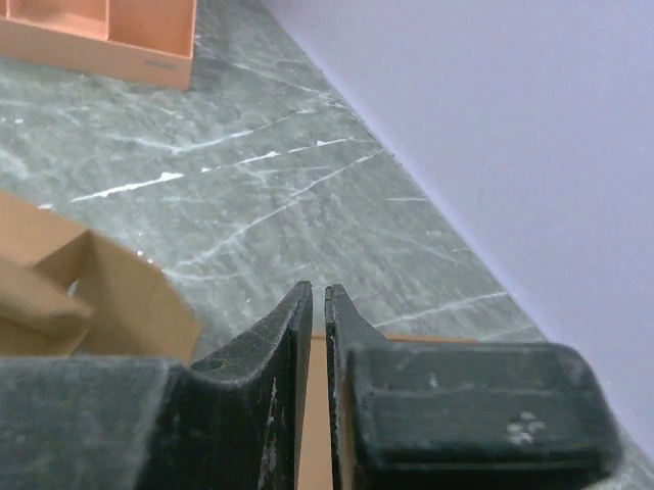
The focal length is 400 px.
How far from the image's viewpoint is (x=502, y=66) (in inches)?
16.57

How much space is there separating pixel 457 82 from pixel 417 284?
239 millimetres

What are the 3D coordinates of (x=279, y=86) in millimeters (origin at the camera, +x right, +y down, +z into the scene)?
(-75, -211, 542)

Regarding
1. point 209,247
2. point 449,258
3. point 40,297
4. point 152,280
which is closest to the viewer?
point 40,297

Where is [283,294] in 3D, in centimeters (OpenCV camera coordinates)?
(-4.6, 4.7, 36.3)

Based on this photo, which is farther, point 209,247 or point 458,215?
point 458,215

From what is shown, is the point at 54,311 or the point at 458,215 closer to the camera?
the point at 54,311

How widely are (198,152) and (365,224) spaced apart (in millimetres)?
195

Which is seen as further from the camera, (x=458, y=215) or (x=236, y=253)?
(x=458, y=215)

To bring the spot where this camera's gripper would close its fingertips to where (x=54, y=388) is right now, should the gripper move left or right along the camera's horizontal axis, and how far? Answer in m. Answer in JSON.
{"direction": "left", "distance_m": 0.020}

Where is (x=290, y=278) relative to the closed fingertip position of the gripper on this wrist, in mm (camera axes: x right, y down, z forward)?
(-38, 17, 227)

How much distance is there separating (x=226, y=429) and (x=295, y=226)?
0.371 m

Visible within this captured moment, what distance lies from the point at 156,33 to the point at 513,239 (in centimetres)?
47.8

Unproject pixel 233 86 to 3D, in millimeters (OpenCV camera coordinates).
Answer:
(-128, -197, 505)

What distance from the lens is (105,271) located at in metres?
0.240

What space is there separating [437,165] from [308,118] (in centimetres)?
17.9

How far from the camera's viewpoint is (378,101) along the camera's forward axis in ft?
1.831

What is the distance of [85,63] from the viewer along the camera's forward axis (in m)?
0.416

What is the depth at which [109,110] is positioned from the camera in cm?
40.8

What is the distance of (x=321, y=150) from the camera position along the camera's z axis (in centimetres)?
49.7

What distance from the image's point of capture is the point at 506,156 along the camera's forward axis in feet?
1.470

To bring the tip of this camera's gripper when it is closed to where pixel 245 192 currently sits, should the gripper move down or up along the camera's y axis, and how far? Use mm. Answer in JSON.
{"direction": "up", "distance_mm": 68}

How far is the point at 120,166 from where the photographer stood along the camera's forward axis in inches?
14.71

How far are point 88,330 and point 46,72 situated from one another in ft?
0.994

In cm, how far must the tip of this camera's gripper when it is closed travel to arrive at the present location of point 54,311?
15.3

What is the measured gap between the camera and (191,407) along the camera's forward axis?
35 mm

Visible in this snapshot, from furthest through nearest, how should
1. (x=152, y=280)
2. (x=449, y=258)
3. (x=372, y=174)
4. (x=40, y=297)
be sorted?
(x=372, y=174), (x=449, y=258), (x=152, y=280), (x=40, y=297)
